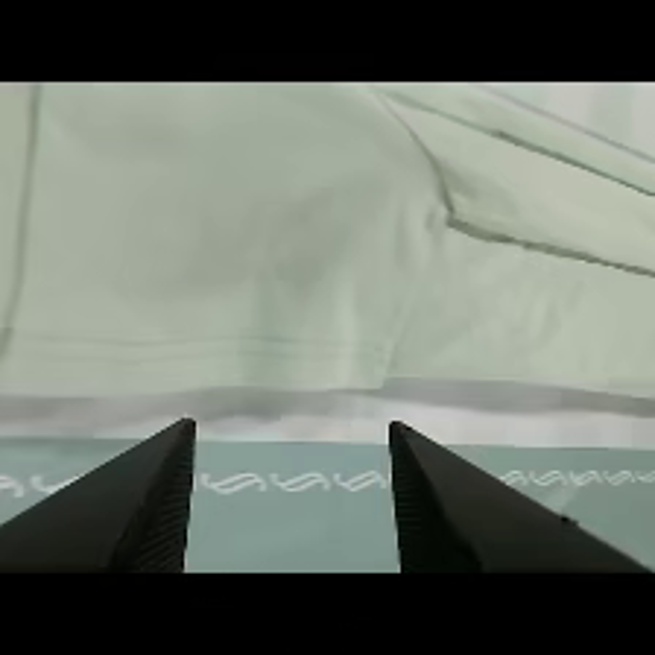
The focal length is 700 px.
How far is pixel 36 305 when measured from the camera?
26.8cm

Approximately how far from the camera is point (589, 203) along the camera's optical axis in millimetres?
437

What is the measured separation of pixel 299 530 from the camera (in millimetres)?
328

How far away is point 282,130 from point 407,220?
8.2 cm

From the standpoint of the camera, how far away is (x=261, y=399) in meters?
0.32

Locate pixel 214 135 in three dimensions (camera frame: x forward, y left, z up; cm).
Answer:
(30.6, 3.9, 8.9)

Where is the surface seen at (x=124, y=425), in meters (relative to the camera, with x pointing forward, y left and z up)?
(0.285, 0.074, -0.035)

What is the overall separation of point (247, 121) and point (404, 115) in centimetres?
9.2

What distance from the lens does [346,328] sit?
0.34m

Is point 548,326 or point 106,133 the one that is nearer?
point 106,133

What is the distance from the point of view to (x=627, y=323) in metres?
0.46

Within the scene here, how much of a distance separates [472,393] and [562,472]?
9.2cm

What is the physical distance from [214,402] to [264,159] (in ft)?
0.37

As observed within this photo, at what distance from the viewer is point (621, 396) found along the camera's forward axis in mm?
457

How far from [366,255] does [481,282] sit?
0.259 ft

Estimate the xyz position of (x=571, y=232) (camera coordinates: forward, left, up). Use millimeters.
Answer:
(429, -163, 65)

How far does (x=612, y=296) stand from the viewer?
1.478ft

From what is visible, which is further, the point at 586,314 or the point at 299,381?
the point at 586,314

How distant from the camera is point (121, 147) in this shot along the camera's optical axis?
28.5cm

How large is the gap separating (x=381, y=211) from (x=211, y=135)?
0.10 meters

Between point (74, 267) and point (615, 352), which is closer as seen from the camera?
point (74, 267)
